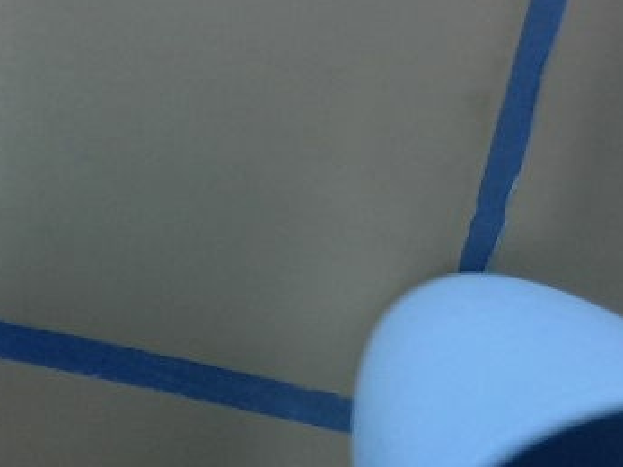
How far back from the lens is the surface at column 453, row 126?
a) 11.1 cm
b) 22.9 cm
c) 16.0 cm
d) 7.7 cm
-> b
Need depth of the surface at column 289, row 212 from the camera.
a) 22.7 cm
b) 36.2 cm
-> a
How far is the surface at column 83, row 347 to the surface at column 453, row 35?
a) 6.1 cm
b) 13.1 cm
c) 8.9 cm
-> b
If I'm looking through this camera, how far away is the surface at column 526, row 108?
a) 23.0 cm
b) 12.9 cm
-> a
Depth of the surface at column 83, row 347 from the viewer?
a) 6.8 cm
b) 41.0 cm
c) 12.4 cm
d) 22.5 cm
-> d
Compute the depth of the surface at column 453, row 35 in camera coordinates.
a) 46.2 cm
b) 22.7 cm
-> b
Depth to the surface at column 446, row 288, please.
a) 44.3 cm
b) 11.0 cm
c) 22.1 cm
d) 88.6 cm
-> c
How far does the camera sit from the surface at column 613, row 4?
a) 49.7 cm
b) 23.0 cm
-> b
